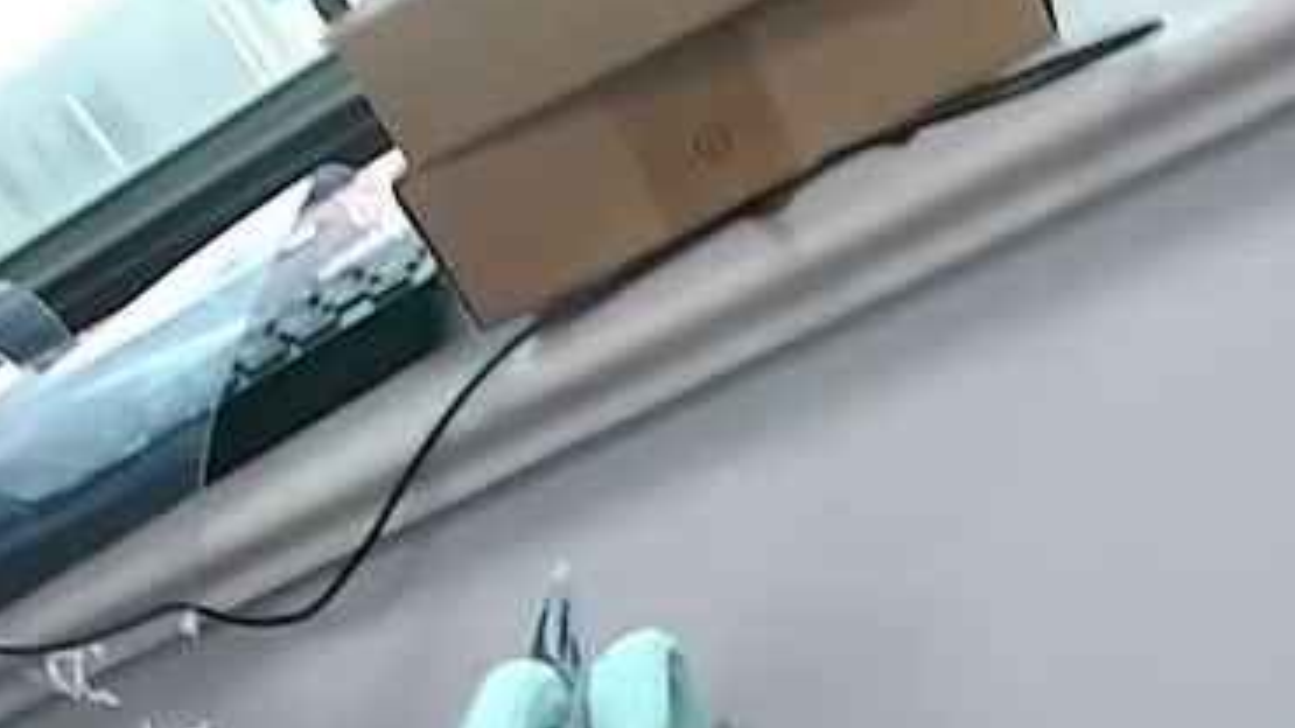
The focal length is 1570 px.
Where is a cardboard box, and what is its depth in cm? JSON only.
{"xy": [684, 138], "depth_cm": 45.9}
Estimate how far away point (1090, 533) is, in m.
0.51
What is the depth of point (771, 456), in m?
0.50
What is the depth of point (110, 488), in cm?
52.6
